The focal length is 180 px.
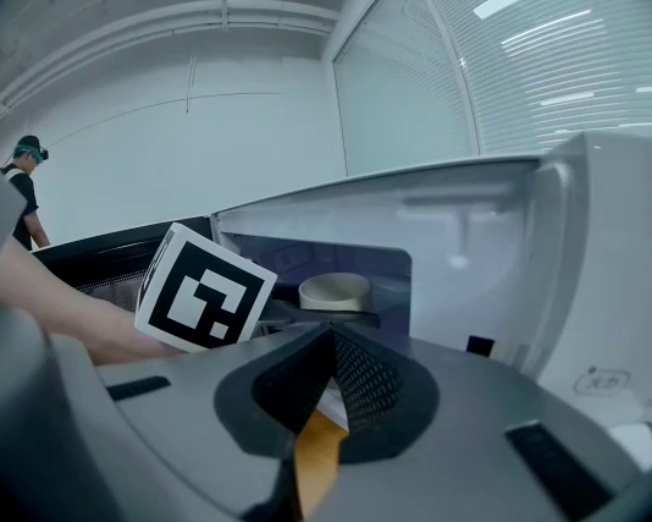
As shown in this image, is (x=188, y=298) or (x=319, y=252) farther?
(x=319, y=252)

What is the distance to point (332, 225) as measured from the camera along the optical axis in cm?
9.7

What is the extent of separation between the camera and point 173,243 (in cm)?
8.8

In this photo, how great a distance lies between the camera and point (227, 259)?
0.103 m

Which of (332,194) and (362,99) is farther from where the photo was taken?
(362,99)

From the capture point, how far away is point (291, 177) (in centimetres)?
160.5

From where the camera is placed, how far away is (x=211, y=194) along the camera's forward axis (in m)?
1.423

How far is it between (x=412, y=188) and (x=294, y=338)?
0.282 ft

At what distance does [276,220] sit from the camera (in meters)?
0.135

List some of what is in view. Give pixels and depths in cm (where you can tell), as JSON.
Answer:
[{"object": "person", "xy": [26, 186]}, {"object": "cup", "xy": [333, 291], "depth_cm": 24.2}]

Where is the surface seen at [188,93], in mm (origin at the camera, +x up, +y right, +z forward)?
(1536, -1344, 1094)

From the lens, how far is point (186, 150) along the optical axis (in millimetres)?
1251

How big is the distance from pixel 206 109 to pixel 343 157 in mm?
1397

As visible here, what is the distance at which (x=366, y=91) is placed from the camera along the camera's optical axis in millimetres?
971

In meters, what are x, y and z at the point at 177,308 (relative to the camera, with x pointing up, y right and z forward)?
(-0.029, -0.084, 0.089)

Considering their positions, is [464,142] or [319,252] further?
[464,142]

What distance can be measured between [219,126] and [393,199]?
198.5 centimetres

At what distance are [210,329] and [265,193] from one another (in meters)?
1.677
